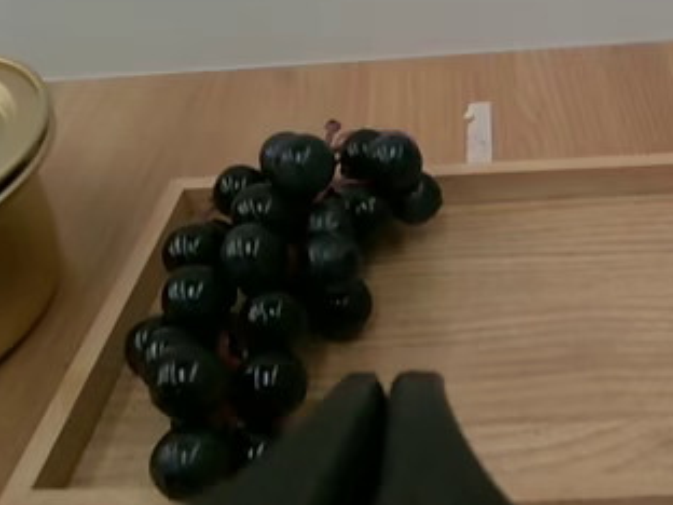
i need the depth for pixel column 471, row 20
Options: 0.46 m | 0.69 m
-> 0.46 m
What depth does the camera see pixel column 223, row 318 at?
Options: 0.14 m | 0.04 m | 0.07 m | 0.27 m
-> 0.27 m
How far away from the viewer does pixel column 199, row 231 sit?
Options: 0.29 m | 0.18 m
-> 0.29 m
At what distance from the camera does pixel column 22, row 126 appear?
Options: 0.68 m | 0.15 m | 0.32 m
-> 0.32 m
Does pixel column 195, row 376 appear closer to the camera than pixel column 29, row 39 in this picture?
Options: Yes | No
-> Yes
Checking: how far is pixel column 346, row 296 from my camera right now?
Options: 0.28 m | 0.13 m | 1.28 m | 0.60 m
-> 0.28 m
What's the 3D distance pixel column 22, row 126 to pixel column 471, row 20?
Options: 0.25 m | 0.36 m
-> 0.25 m
